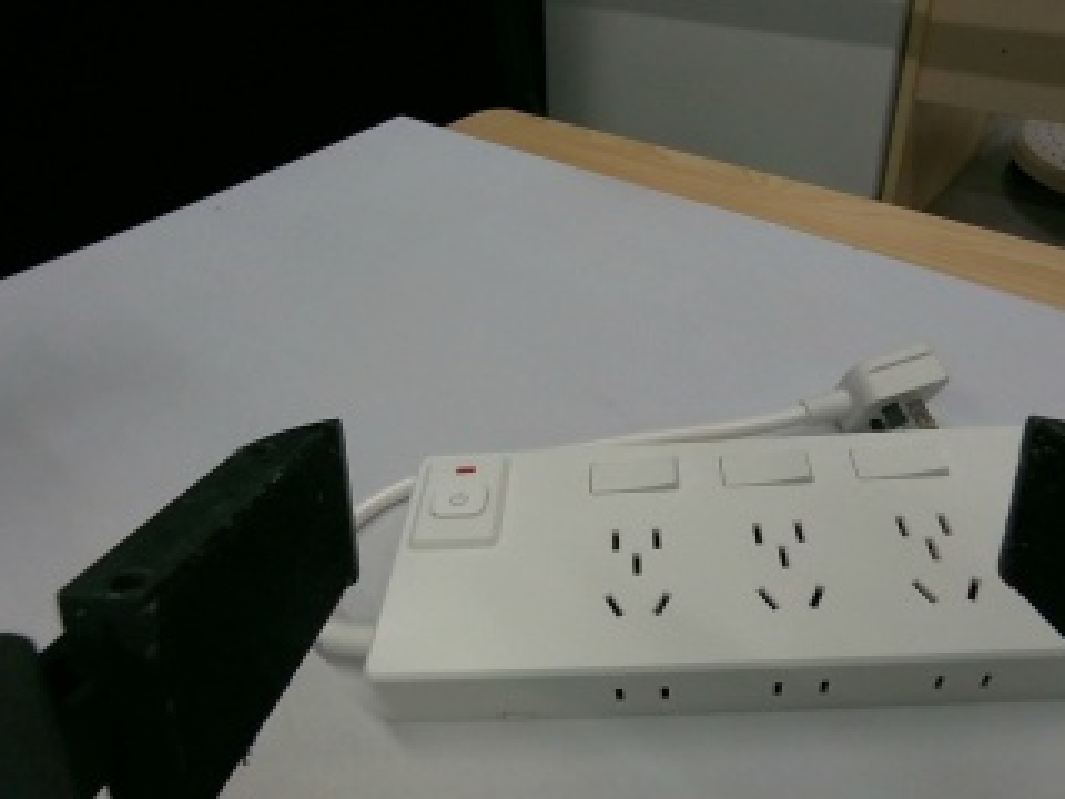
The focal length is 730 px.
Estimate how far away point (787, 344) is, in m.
0.332
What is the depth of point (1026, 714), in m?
0.198
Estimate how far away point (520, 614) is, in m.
0.206
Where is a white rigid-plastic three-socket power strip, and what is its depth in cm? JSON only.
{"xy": [760, 574], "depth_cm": 21.0}
